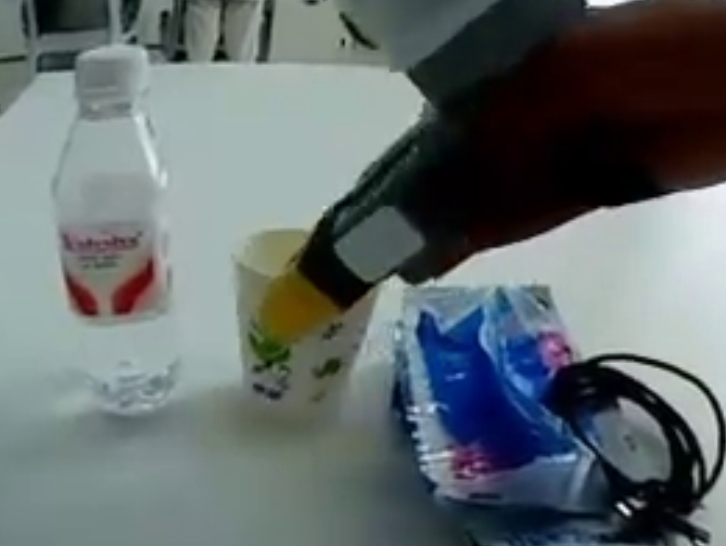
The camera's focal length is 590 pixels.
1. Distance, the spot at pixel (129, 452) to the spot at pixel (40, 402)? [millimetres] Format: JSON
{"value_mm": 69}
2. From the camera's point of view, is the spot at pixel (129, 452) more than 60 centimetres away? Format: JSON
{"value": false}
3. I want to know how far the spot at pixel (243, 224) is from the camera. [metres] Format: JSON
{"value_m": 0.481}
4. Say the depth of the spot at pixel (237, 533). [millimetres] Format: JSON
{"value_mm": 235}
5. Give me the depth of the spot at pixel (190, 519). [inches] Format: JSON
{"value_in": 9.4}
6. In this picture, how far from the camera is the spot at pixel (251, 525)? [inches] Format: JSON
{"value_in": 9.5}
